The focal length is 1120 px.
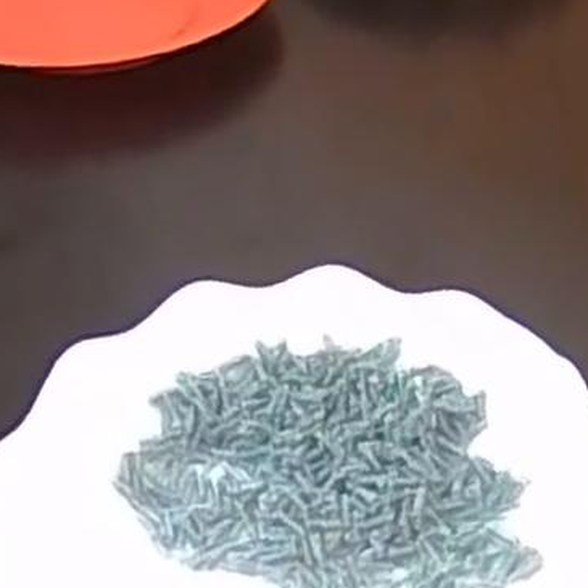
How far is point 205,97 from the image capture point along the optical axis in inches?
21.46

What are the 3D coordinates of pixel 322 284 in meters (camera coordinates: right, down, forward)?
(0.010, -0.003, 0.390)

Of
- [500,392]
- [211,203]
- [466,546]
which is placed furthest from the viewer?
[211,203]

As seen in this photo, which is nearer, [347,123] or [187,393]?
[187,393]

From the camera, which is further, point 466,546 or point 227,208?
point 227,208

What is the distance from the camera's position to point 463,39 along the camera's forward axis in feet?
1.92

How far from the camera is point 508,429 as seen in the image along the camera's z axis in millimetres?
354

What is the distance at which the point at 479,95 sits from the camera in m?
0.58

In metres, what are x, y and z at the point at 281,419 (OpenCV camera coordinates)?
(-0.004, 0.040, 0.359)

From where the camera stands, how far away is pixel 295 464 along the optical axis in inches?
13.73

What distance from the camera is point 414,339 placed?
0.38 m

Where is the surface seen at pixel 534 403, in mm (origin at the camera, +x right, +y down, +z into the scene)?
(77, 35, 356)

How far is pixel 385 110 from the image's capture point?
0.58 metres

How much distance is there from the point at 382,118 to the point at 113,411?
0.906ft

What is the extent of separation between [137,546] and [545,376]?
138 millimetres

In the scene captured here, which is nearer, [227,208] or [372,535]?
[372,535]

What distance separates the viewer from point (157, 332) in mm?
379

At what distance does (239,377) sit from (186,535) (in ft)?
0.19

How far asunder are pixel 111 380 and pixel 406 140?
0.27 m

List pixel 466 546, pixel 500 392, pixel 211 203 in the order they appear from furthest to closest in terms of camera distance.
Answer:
pixel 211 203 > pixel 500 392 > pixel 466 546

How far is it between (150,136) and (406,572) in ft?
0.96

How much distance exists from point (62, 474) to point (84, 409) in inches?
0.99

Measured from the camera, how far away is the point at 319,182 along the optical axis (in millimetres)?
588
